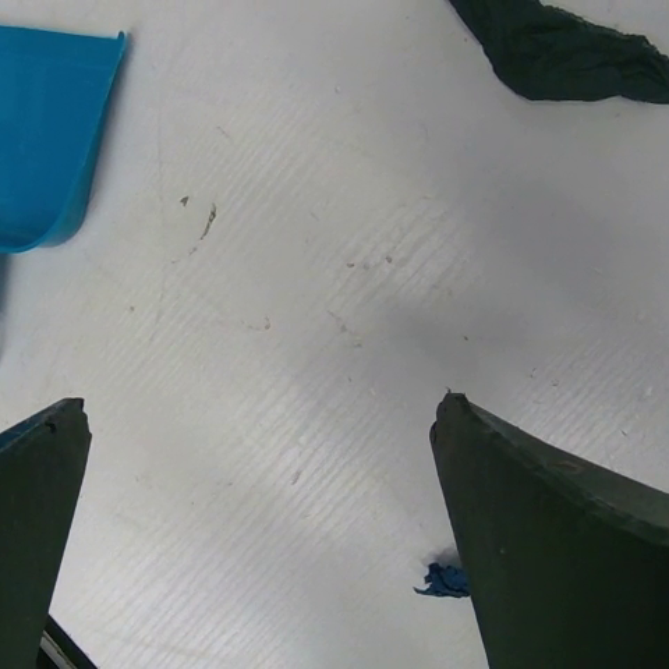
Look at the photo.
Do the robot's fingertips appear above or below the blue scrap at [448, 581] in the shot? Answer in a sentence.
The robot's fingertips appear above the blue scrap at [448, 581] in the shot.

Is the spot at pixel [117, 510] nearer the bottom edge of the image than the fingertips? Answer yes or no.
Yes.

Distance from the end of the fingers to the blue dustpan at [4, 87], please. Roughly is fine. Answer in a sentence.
The gap between the jaw tips and the blue dustpan is about 25 centimetres.

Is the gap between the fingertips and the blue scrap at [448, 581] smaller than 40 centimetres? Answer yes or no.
Yes

